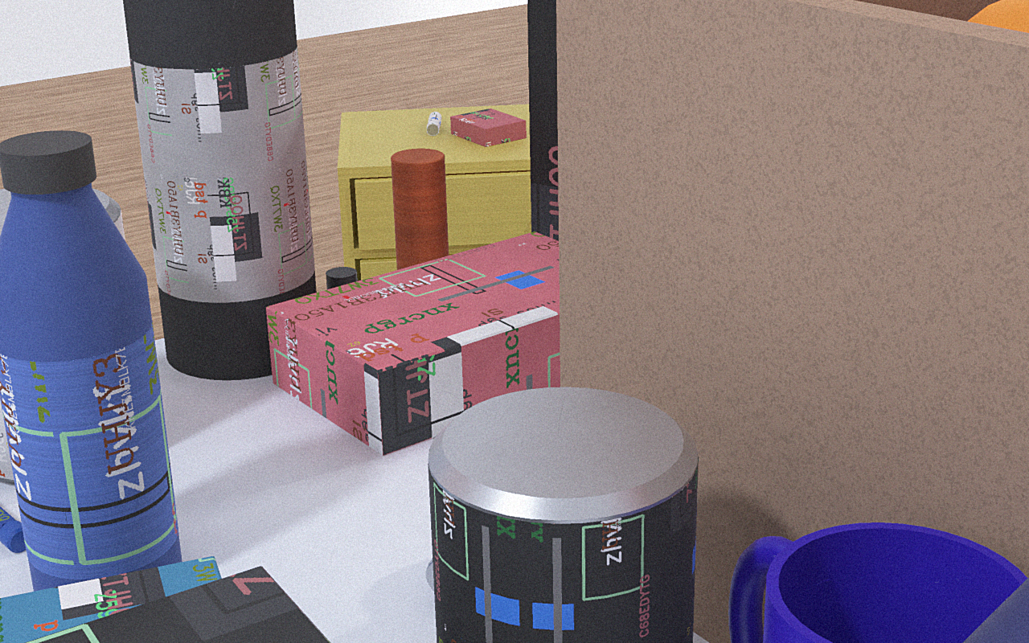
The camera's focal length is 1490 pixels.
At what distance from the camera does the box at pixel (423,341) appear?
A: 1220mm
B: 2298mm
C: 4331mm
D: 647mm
D
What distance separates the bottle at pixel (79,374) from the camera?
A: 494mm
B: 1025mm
A
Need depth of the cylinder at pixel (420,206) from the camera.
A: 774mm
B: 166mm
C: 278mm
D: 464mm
A
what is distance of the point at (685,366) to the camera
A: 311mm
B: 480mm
B
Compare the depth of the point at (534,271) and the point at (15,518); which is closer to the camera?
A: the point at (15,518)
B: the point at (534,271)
A
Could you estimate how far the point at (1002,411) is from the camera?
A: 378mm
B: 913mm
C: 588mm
A
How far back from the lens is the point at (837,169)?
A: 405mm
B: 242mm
A
